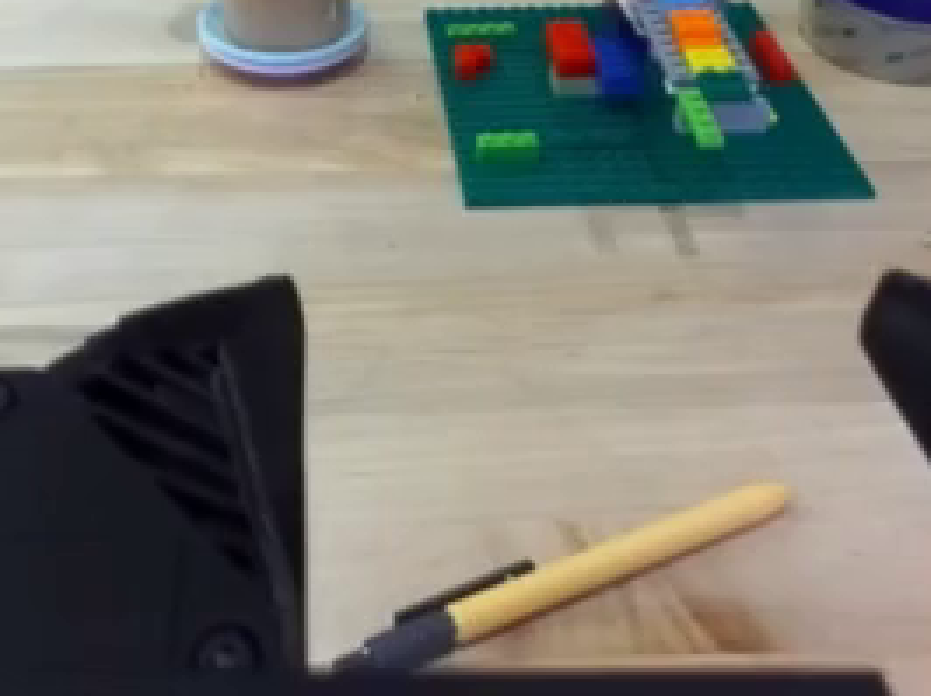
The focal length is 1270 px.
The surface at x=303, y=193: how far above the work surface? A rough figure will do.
0 inches.
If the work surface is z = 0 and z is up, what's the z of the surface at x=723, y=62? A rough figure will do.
2 inches.
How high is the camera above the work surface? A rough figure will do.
12 inches.
